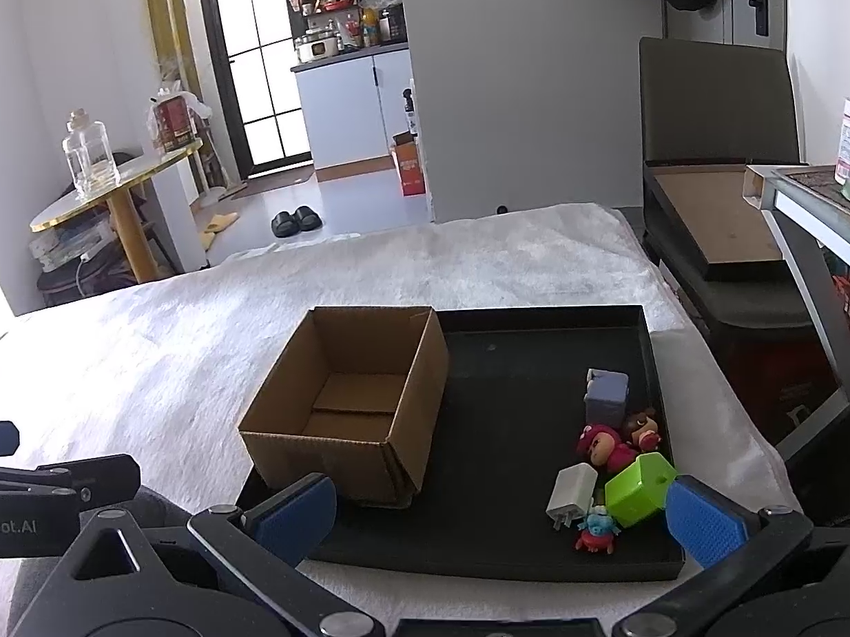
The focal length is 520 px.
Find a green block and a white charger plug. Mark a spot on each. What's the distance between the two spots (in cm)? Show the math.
Green block: pixel (638, 489), depth ≈ 37.9 cm
White charger plug: pixel (572, 493), depth ≈ 41.7 cm
Offset in the image plane ≈ 4.7 cm
Depth offset = 41.7 − 37.9 = 3.8 cm
Distance = √(offset in the image plane² + depth offset²) = √(4.7² + 3.8²) = 6.0 cm
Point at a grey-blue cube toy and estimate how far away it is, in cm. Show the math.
Location: (607, 397)
Edge pixels: (584, 396), (626, 402)
Size in the image = √((626 − 584)² + (402 − 396)²) = 42 px
Physical size ≈ 4.1 cm
Depth = focal length × physical size ÷ size in the image = 520 × 4.1 ÷ 42 = 50.8 cm
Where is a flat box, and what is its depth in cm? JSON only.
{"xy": [713, 224], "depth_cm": 81.4}
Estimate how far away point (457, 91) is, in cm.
157.6
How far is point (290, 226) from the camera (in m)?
2.145
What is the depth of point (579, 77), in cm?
157.3
